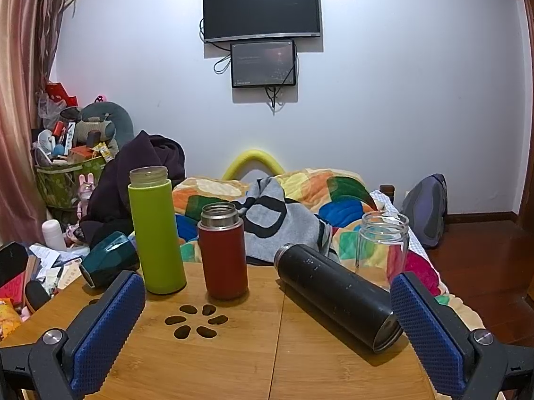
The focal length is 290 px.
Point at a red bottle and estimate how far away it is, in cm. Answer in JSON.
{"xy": [220, 228], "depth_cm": 35.2}
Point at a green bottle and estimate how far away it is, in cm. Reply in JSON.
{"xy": [149, 187], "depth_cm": 35.0}
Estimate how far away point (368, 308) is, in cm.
27.0
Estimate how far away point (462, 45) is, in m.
1.484
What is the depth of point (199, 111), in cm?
184.4
